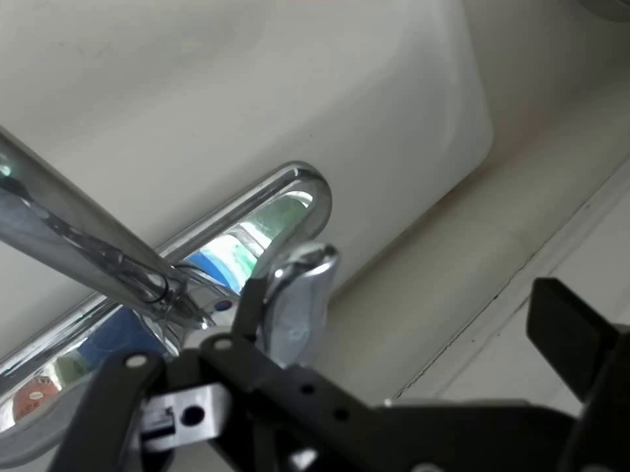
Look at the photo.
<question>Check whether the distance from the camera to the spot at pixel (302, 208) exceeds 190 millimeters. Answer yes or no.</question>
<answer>Yes.</answer>
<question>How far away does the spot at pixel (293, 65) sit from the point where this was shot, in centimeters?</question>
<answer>38.5 centimeters.</answer>
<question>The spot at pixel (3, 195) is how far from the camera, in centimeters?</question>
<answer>14.2 centimeters.</answer>
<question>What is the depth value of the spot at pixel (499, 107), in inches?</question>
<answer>16.8 inches.</answer>
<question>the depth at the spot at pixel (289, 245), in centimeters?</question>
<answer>31.3 centimeters.</answer>
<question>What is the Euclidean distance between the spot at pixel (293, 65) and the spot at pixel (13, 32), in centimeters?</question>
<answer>22.5 centimeters.</answer>
